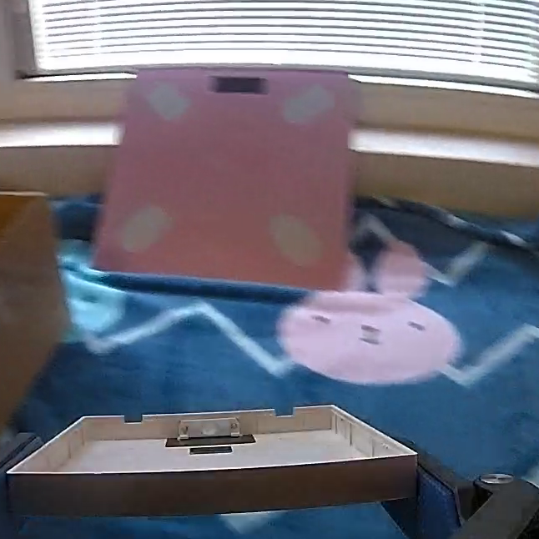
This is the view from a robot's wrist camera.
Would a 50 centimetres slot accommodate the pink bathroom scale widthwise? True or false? true
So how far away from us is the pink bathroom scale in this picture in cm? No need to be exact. 64 centimetres
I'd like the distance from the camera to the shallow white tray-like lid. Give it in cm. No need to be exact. 12 centimetres
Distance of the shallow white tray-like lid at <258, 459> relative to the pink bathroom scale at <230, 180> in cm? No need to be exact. 55 centimetres
